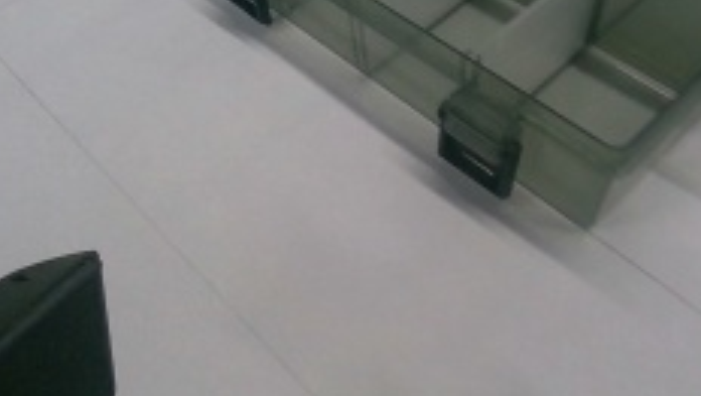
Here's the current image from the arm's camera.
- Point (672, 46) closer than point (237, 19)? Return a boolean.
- True
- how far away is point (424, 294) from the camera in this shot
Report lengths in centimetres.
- 19.2 centimeters.
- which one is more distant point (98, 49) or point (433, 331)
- Point (98, 49).
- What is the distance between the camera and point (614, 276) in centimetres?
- 18.8 centimeters.
